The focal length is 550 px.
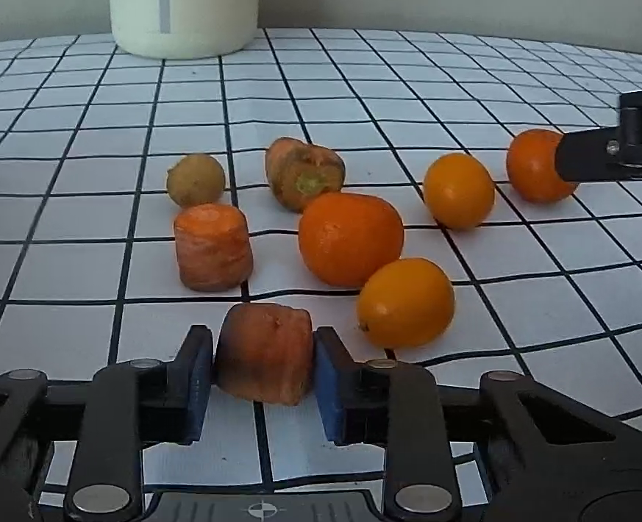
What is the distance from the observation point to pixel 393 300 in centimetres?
17.9

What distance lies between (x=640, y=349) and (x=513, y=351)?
6.0 centimetres

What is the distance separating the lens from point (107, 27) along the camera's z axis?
51.3 centimetres

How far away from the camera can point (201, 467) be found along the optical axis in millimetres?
147

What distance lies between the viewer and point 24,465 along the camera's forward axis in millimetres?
72

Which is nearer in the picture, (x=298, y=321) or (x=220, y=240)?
(x=298, y=321)

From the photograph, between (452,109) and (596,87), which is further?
(596,87)

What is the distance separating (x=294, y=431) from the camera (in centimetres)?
16.1

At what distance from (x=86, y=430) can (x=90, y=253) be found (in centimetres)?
16.0

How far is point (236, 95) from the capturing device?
36.9cm

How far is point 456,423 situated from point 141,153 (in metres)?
0.252

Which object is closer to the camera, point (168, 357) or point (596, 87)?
point (168, 357)

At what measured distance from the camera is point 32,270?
0.674ft

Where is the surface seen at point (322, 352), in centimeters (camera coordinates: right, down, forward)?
(0.1, 2.2, 13.2)

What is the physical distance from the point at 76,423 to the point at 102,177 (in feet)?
0.681

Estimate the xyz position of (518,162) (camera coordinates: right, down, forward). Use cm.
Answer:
(10.4, -4.9, 27.1)

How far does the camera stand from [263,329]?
0.460 feet

